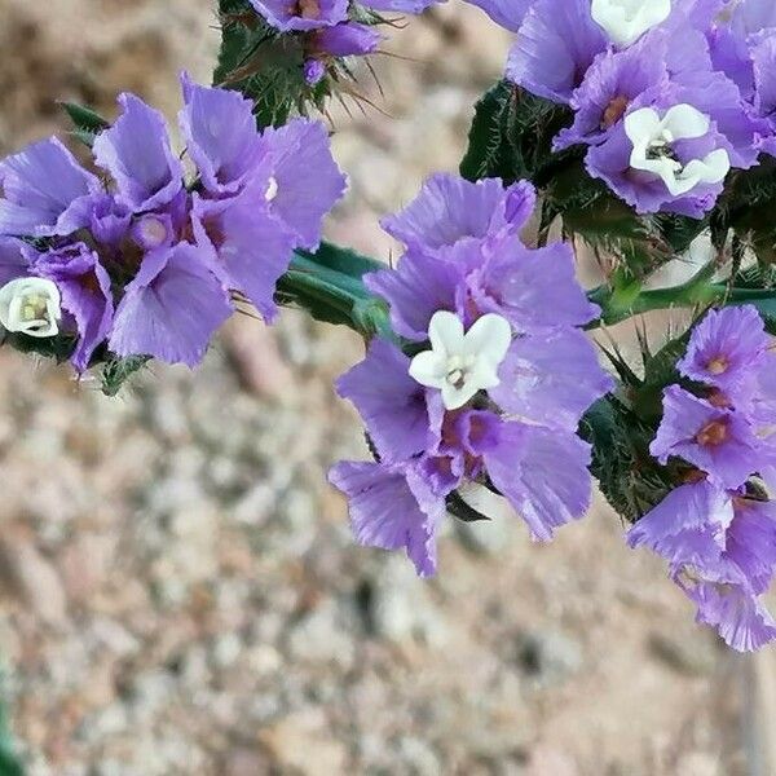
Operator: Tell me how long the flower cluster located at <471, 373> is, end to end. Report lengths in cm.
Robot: 3
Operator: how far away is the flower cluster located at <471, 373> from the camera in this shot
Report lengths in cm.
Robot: 16
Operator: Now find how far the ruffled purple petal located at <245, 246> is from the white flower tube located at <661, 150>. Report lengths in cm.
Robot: 4
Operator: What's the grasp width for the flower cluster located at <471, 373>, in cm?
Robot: 2
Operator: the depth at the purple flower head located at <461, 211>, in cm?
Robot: 17
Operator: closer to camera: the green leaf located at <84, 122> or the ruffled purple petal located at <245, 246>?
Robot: ruffled purple petal
